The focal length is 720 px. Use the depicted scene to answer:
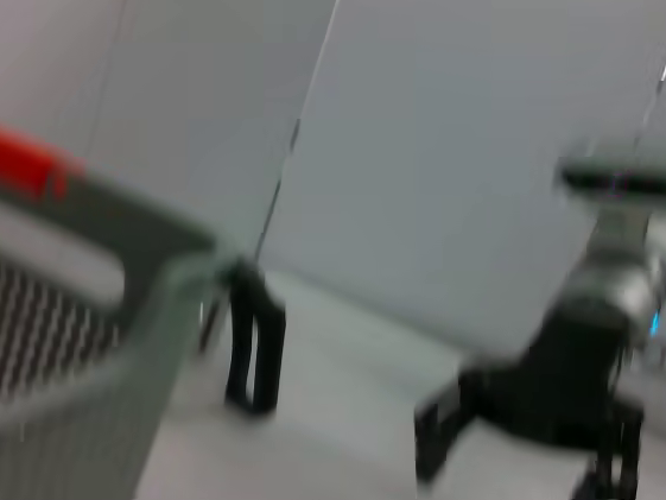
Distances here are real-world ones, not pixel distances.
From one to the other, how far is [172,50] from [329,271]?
1.285 feet

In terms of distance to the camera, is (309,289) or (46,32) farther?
(309,289)

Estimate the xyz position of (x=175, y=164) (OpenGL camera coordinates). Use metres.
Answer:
(-0.156, 0.084, -0.716)

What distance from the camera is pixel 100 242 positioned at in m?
0.368

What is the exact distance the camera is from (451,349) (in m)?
0.919

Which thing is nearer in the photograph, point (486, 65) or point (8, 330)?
point (8, 330)

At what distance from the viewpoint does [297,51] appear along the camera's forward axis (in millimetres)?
866

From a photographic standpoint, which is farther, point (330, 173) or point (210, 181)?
point (330, 173)

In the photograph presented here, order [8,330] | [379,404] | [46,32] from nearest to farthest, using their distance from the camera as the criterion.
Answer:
1. [8,330]
2. [46,32]
3. [379,404]

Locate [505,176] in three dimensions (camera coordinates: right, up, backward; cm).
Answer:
(20.6, 8.8, -86.9)

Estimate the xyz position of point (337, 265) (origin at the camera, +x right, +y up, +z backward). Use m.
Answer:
(0.006, -0.020, -0.948)

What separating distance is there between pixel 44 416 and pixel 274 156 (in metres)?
0.720

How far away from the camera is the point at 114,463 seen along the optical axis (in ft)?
0.960

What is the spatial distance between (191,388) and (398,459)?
188 mm

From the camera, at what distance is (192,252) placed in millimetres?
350

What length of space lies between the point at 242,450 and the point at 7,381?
203 millimetres

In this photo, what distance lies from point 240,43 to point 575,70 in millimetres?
379

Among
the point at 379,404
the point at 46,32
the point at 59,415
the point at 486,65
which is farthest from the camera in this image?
the point at 486,65

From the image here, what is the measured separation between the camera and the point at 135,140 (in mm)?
645

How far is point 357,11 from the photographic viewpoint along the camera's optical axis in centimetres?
88.5

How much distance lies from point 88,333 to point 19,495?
146 mm

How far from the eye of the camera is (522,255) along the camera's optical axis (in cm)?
87.6

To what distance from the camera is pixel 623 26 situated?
0.814 m
